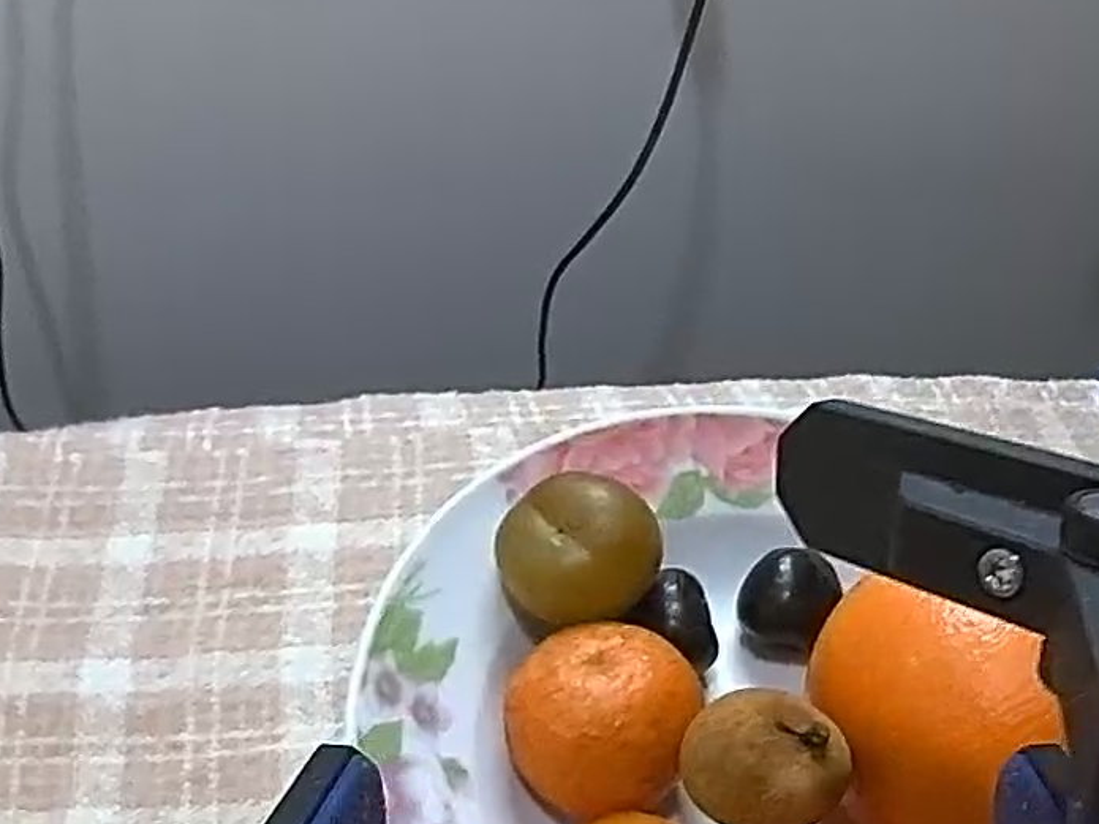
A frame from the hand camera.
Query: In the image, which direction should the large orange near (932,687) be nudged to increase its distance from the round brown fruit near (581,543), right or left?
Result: right
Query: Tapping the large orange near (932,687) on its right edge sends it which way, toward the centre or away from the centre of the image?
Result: toward the centre
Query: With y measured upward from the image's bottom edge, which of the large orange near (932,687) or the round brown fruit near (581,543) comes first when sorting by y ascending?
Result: the large orange
